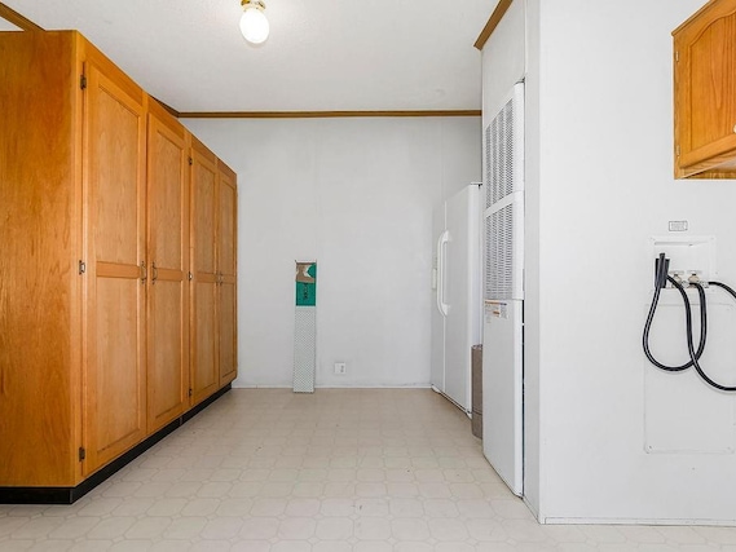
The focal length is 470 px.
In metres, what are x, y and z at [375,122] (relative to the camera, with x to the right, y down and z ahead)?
(0.08, -1.62, 4.92)

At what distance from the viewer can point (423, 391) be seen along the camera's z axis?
186 inches

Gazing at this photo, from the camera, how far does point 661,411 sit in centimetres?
210

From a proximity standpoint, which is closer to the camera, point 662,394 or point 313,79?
point 662,394

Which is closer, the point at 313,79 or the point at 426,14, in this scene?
the point at 426,14

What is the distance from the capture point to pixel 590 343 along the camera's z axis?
83.9 inches

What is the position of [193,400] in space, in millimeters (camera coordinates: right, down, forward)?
(-1361, 966, 3605)

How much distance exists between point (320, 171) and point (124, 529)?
12.0 feet

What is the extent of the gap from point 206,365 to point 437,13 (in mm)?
3153

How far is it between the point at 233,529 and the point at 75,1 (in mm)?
3153

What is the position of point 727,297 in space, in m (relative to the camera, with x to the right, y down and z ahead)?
(1.58, 0.10, 2.09)

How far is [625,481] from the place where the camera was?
211cm

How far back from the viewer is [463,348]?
152 inches

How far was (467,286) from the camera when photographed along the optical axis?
3806 millimetres

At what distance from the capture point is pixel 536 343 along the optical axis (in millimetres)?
2195

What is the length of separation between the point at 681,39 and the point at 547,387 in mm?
1499

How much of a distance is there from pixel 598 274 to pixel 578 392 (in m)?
0.54

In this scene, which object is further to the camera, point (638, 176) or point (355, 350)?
point (355, 350)

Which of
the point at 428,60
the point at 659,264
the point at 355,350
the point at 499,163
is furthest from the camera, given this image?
the point at 355,350

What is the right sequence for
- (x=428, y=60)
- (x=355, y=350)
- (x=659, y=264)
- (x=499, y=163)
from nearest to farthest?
(x=659, y=264)
(x=499, y=163)
(x=428, y=60)
(x=355, y=350)

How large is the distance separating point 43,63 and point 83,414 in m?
1.67

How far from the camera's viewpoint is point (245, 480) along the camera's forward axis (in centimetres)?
257

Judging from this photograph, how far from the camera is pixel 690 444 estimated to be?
210 centimetres
